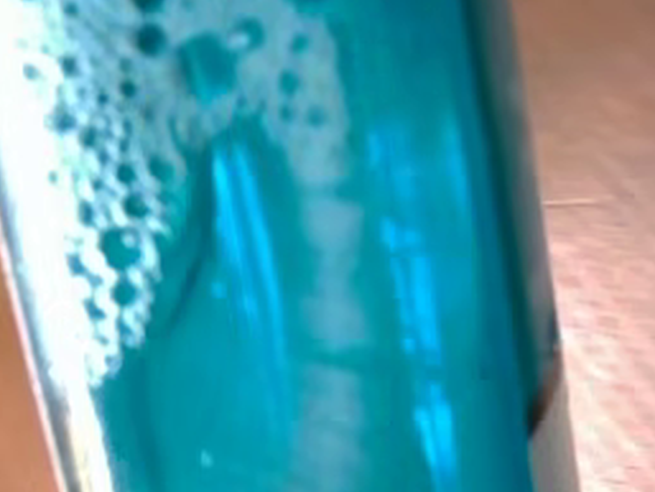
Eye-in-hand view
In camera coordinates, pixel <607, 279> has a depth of 15.0 cm.
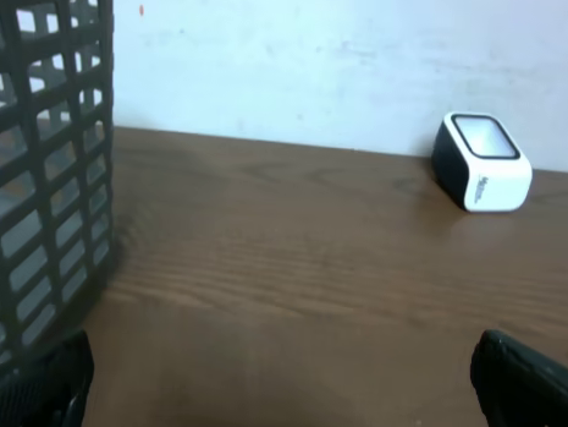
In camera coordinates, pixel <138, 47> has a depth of 54.3 cm.
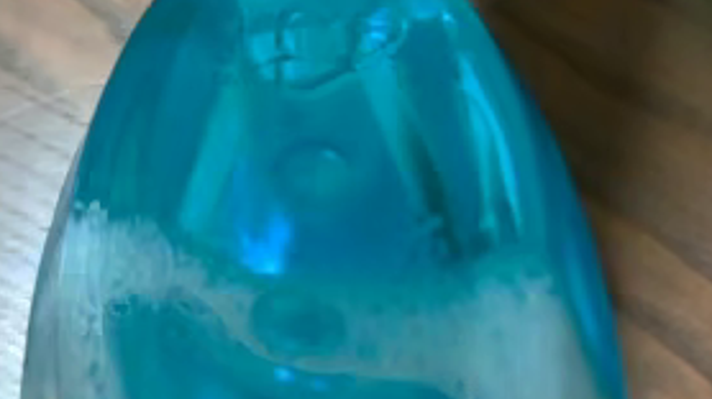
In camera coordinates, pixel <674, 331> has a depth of 16.2 cm.
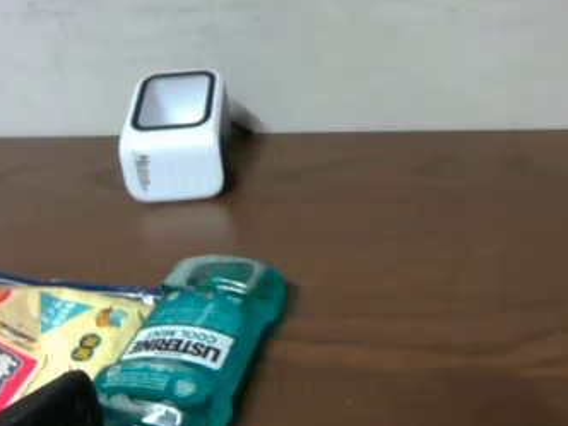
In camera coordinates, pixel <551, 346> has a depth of 31.2 cm.
